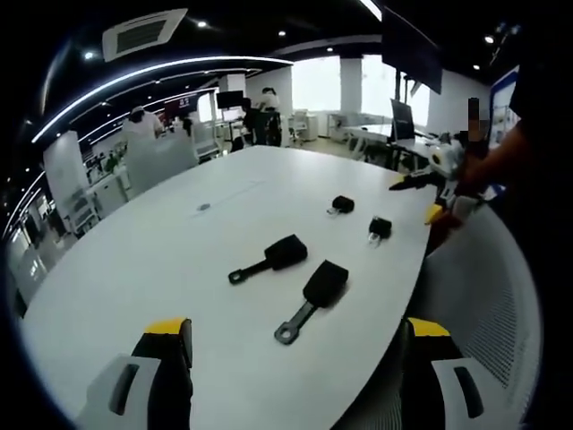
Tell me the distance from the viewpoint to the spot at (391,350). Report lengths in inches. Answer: About 8.5 inches.
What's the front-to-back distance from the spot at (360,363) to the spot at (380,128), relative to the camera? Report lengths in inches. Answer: About 87.7 inches.
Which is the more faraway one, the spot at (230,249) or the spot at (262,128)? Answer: The spot at (262,128).
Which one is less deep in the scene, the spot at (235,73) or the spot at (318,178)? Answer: The spot at (318,178).
